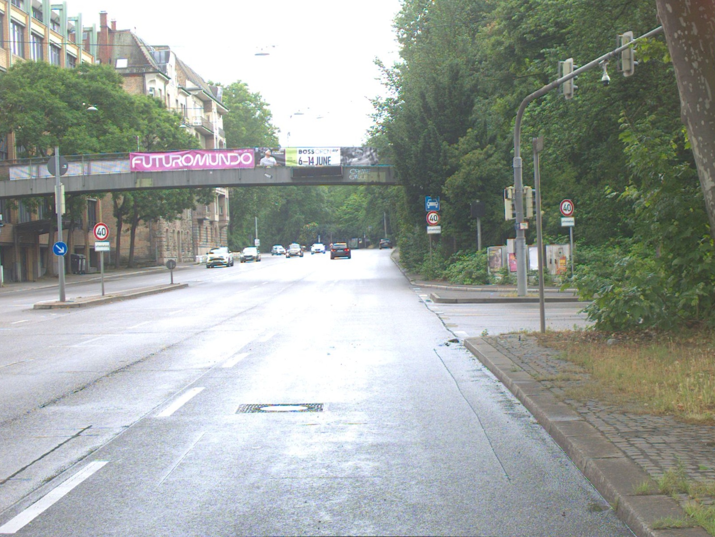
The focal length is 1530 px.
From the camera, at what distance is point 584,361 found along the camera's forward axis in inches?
715

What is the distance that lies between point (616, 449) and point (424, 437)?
2.15 m

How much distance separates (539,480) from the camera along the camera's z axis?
1003 cm

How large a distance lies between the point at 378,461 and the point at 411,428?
201cm

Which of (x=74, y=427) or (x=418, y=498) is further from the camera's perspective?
(x=74, y=427)

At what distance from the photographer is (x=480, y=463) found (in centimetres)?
1089

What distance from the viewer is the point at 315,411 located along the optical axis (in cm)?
1452

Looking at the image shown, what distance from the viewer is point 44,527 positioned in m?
8.54

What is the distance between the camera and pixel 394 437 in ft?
40.4

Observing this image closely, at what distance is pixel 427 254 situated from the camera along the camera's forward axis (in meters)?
70.3

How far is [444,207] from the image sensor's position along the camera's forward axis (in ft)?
209

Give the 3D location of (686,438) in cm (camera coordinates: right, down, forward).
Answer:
(236, 121, 1097)

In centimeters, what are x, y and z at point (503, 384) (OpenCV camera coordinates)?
(163, 128, 1705)

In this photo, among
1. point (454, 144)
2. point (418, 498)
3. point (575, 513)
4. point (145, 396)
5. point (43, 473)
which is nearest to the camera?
point (575, 513)

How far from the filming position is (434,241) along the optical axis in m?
71.0

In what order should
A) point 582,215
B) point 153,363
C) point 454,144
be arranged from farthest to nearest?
point 454,144, point 582,215, point 153,363

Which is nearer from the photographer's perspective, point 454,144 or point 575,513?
point 575,513

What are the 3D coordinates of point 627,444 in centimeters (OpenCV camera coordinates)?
(189, 122, 1073)

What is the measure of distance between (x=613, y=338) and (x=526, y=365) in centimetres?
379

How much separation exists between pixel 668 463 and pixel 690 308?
11464 millimetres

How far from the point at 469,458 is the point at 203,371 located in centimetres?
864

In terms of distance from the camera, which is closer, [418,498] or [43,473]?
[418,498]

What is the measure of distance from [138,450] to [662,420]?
162 inches
